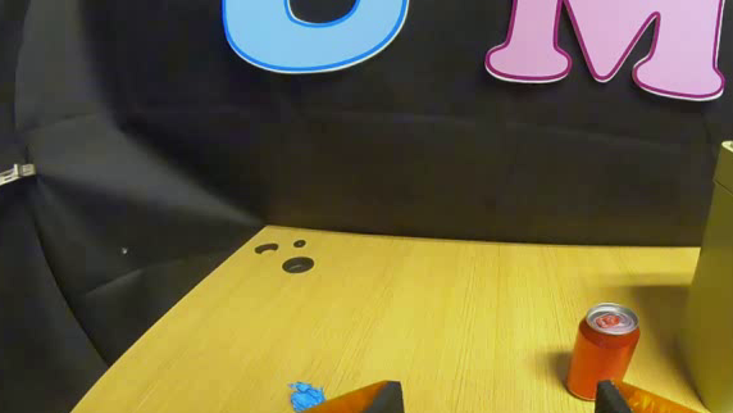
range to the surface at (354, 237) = 75.4cm
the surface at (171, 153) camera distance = 74.1cm
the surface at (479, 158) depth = 59.6cm
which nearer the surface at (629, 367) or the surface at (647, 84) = the surface at (629, 367)
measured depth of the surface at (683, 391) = 29.7cm
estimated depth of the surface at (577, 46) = 46.5cm
